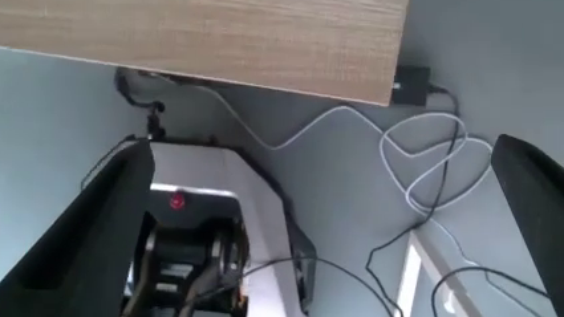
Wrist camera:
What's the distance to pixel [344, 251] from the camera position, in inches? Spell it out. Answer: forty-four inches
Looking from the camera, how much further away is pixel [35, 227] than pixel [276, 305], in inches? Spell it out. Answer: nine inches
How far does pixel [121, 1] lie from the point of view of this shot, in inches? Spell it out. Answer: fourteen inches
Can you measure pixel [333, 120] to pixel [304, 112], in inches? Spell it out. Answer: three inches
